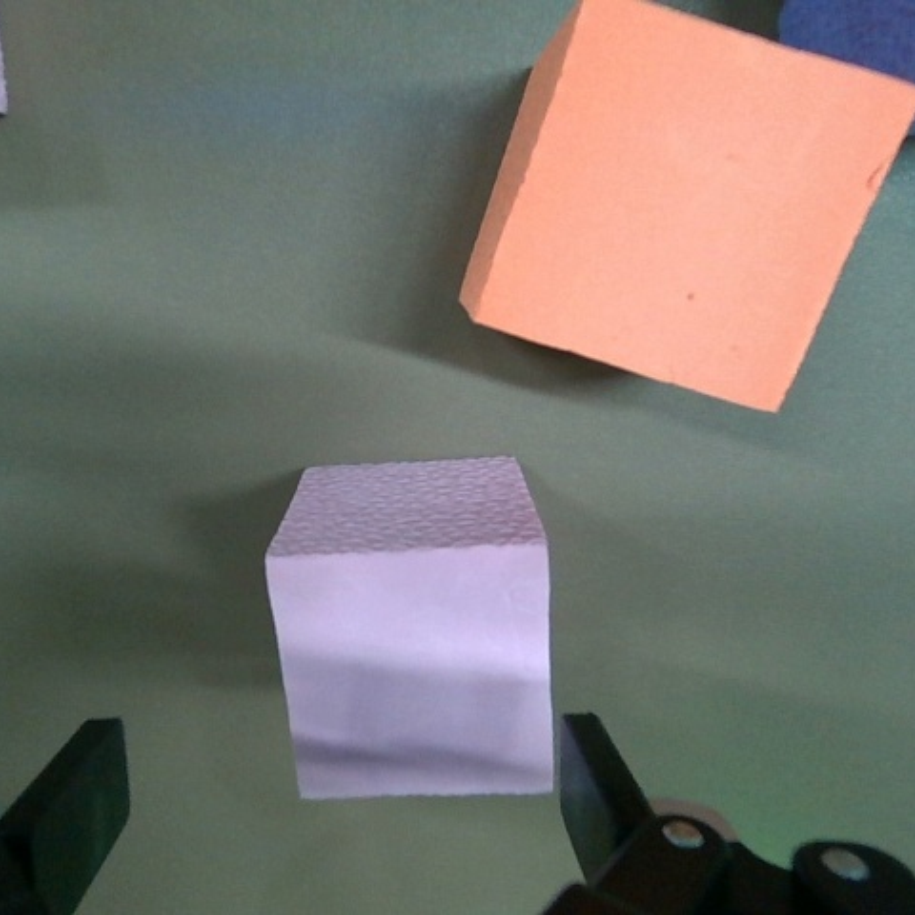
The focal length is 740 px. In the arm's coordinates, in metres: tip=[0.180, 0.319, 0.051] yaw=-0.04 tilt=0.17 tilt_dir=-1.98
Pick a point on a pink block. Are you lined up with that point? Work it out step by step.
Pink block: pixel (414, 630)
Spot straight below the gripper: (345, 729)
Gap right in the picture ≈ 0.016 m
Gap up in the picture ≈ 0.031 m
Picture right, in the arm's axes = (cos(yaw), sin(yaw)) = (cos(-0.04), sin(-0.04)) = (0.999, -0.040)
Picture up, in the arm's axes = (-sin(yaw), cos(yaw)) = (0.040, 0.999)
Move = gap right * picture right + gap up * picture up = 0.016 * (0.999, -0.040) + 0.031 * (0.040, 0.999) = (0.017, 0.030) m
Goal = tip + move = (0.180, 0.319) + (0.017, 0.030) = (0.197, 0.349) m
Length of the move = sqrt(0.017^2 + 0.030^2) = 0.034 m
Lined up (within 0.02 m)? 0.034 >= 0.02, so no
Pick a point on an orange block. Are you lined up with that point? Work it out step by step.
Orange block: pixel (694, 210)
Spot straight below the gripper: (345, 729)
Gap right in the picture ≈ 0.065 m
Gap up in the picture ≈ 0.109 m
Picture right, in the arm's axes = (cos(yaw), sin(yaw)) = (cos(-0.04), sin(-0.04)) = (0.999, -0.040)
Picture up, in the arm's axes = (-sin(yaw), cos(yaw)) = (0.040, 0.999)
Move = gap right * picture right + gap up * picture up = 0.065 * (0.999, -0.040) + 0.109 * (0.040, 0.999) = (0.069, 0.106) m
Goal = tip + move = (0.180, 0.319) + (0.069, 0.106) = (0.249, 0.425) m
Length of the move = sqrt(0.069^2 + 0.106^2) = 0.126 m
Lined up (within 0.02 m)? 0.126 >= 0.02, so no
